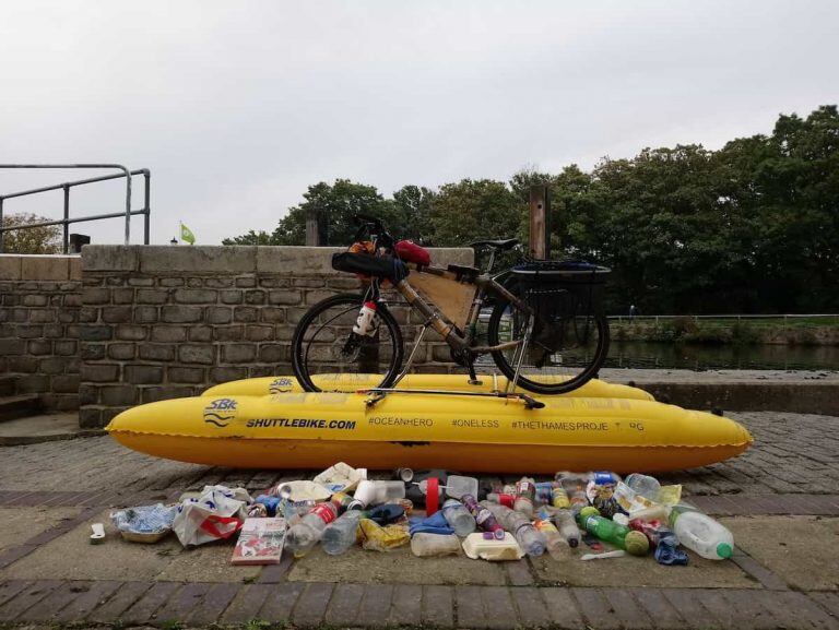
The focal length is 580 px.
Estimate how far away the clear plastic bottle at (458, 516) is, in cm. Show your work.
Edges: (447, 500), (469, 534)
Actual size ≈ 22.0 cm
Apparent size = √((469 - 447)² + (534 - 500)²) = 40 px
Distance from the camera = focal length × actual size / apparent size = 580 × 22.0 / 40 = 319.0 cm
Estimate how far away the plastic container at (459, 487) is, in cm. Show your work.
Edges: (444, 487), (478, 487)
Actual size ≈ 21.3 cm
Apparent size = 478 - 444 = 34 px
Distance from the camera = focal length × actual size / apparent size = 580 × 21.3 / 34 = 363.4 cm
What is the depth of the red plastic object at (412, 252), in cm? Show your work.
Edges: (394, 244), (430, 263)
Actual size ≈ 31.3 cm
Apparent size = √((430 - 394)² + (263 - 244)²) = 41 px
Distance from the camera = focal length × actual size / apparent size = 580 × 31.3 / 41 = 442.8 cm
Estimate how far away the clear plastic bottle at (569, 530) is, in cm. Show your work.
Edges: (556, 509), (577, 546)
Actual size ≈ 22.8 cm
Apparent size = √((577 - 556)² + (546 - 509)²) = 43 px
Distance from the camera = focal length × actual size / apparent size = 580 × 22.8 / 43 = 307.5 cm
